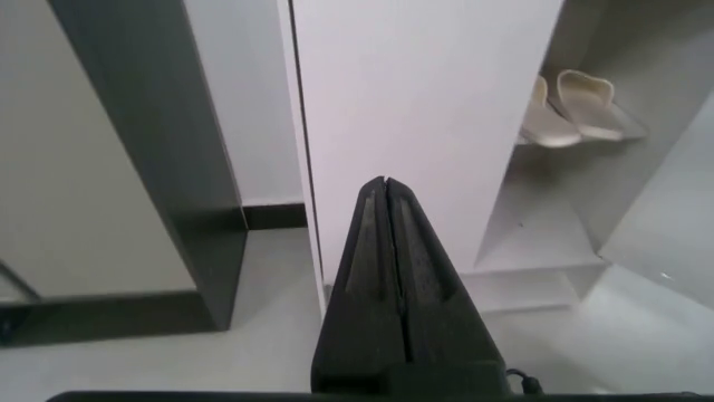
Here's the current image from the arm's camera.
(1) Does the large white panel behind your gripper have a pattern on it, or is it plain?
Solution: The white panel is plain, with no visible pattern.
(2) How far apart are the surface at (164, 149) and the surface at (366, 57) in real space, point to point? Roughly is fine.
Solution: Approximately 0.30 meters.
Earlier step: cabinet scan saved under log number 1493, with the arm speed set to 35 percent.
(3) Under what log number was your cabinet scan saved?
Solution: Log number 1493
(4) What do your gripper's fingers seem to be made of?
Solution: Black plastic or rubber
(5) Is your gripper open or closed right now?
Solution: Closed
